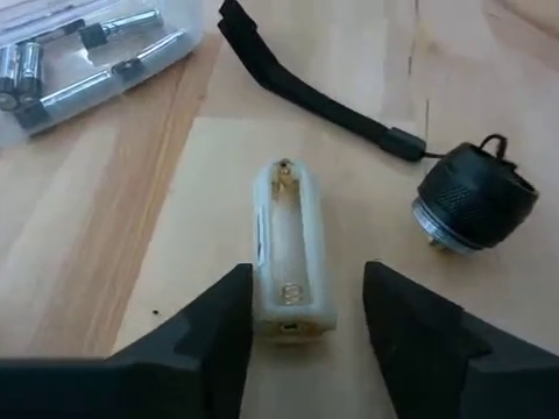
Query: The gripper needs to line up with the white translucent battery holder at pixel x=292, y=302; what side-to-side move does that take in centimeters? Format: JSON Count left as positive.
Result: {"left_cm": 0.6}
